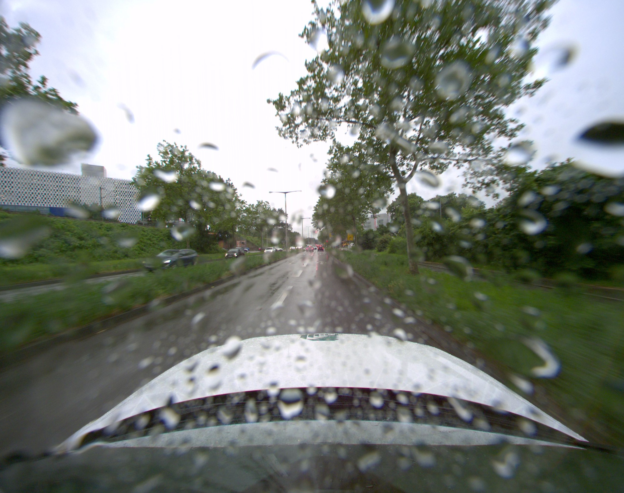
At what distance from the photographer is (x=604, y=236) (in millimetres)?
8483

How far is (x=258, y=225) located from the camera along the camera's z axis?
53.6 m

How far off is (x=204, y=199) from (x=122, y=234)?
21789 mm

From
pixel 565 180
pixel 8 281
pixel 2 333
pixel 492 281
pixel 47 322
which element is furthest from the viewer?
pixel 8 281

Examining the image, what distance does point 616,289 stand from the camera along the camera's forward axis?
7.37 meters

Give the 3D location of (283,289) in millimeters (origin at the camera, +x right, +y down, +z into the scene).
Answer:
(-1149, 1550, 8185)

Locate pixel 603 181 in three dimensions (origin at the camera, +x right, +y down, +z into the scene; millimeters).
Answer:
(9774, -2126, 7951)

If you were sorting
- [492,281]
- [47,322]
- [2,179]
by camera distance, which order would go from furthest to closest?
[2,179] → [492,281] → [47,322]

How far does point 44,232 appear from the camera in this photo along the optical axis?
82.3 feet

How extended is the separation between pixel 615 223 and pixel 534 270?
3.14m

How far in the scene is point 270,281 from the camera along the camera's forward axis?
1016 cm

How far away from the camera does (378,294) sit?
7.24 m

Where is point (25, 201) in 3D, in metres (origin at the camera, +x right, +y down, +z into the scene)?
(-97.59, -14.52, 78.27)

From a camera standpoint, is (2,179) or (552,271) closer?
(552,271)

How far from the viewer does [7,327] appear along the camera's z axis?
3.26 meters

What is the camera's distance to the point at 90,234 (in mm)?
30377

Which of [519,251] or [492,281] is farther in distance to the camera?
[519,251]

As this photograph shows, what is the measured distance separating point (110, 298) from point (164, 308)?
160 cm

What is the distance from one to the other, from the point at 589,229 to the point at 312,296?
1084 cm

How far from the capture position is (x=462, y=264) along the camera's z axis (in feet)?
52.4

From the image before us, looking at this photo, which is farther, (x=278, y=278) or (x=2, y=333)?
(x=278, y=278)

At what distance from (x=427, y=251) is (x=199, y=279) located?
18.7 metres

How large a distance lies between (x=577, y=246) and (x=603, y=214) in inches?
53.6
